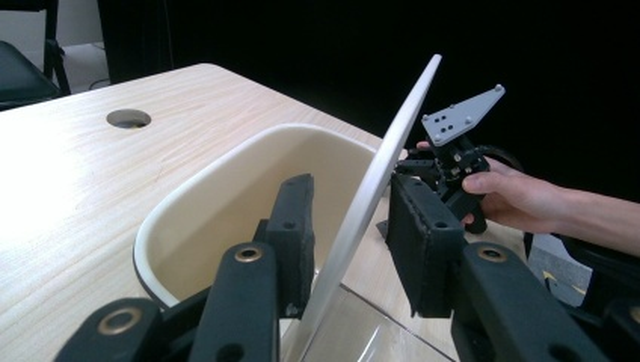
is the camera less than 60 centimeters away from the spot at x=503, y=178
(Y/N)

Y

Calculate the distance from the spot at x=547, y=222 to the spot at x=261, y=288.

approximately 388 millimeters

